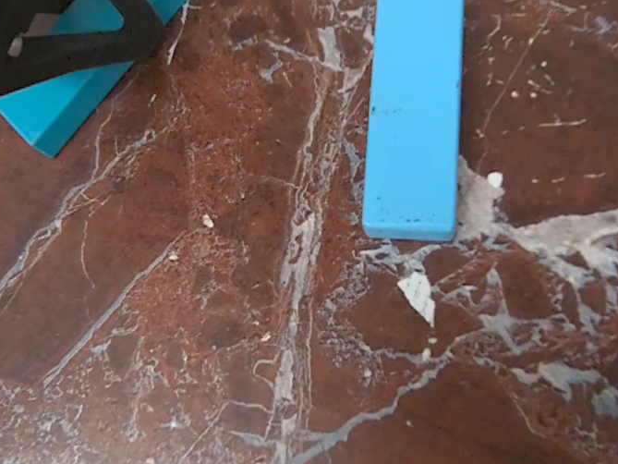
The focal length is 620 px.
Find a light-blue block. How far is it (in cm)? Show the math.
Pixel: (418, 52)
Endpoints: (371, 100), (459, 103)
Size in the image = sqrt((459 - 371)^2 + (103 - 100)^2) = 88 px
True size ≈ 2.8 cm
Distance = focal length * true size / size in the image = 620 * 2.8 / 88 = 19.7 cm
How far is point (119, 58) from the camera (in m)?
0.23
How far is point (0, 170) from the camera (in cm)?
25.3
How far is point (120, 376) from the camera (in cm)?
22.0
